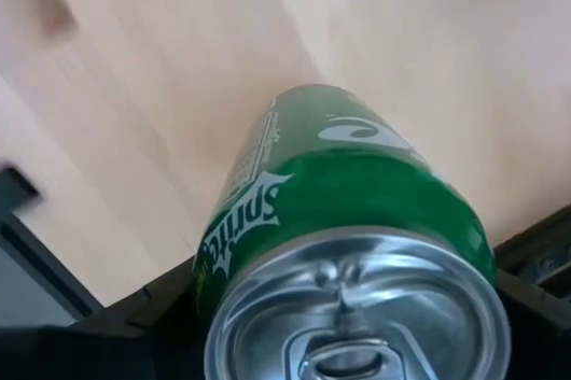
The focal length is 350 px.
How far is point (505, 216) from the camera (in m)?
0.251
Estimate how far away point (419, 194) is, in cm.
6.4
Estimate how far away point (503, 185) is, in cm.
24.2
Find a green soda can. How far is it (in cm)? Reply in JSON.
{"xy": [345, 258], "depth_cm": 5.6}
